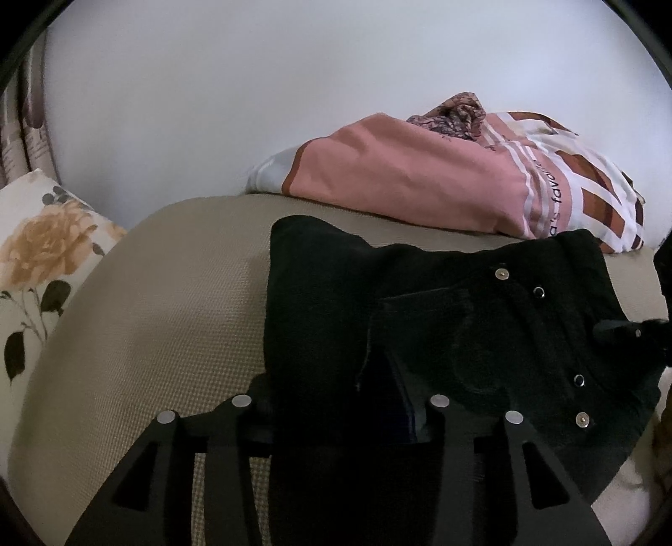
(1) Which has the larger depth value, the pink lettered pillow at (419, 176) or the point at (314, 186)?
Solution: the point at (314, 186)
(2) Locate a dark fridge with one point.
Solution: dark fridge not found
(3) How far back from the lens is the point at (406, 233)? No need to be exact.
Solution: 255 millimeters
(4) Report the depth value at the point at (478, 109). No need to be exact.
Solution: 255 millimeters
